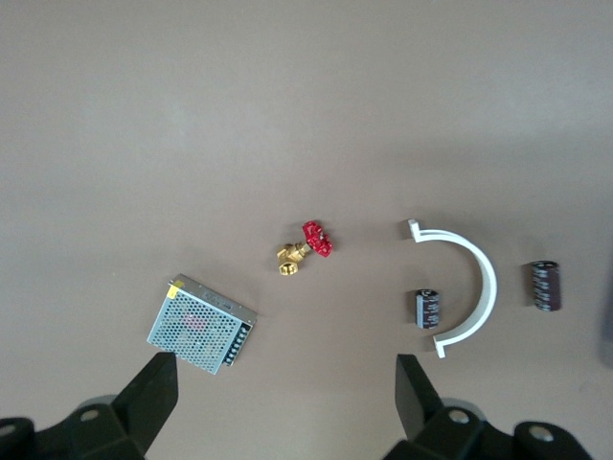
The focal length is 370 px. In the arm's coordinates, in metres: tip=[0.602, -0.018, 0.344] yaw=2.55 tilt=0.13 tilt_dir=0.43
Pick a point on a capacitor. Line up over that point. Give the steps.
Capacitor: pixel (546, 270)
Where the gripper would land: (318, 231)
Offset right in the image ≈ 0.293 m
Offset up in the image ≈ -0.056 m
Image right, in the arm's axes = (cos(yaw), sin(yaw)) = (cos(2.55), sin(2.55)) = (-0.830, 0.558)
Image up, in the arm's axes = (-sin(yaw), cos(yaw)) = (-0.558, -0.830)
Move = offset right · image right + offset up · image up = 0.293 · (-0.830, 0.558) + (-0.056) · (-0.558, -0.830) = (-0.212, 0.210) m
Goal = tip + move = (0.602, -0.018) + (-0.212, 0.210) = (0.390, 0.192) m
Distance to move = √((-0.212)² + 0.210²) = 0.298 m
Already lined up (within 0.02 m)? 0.298 ≥ 0.02, so no
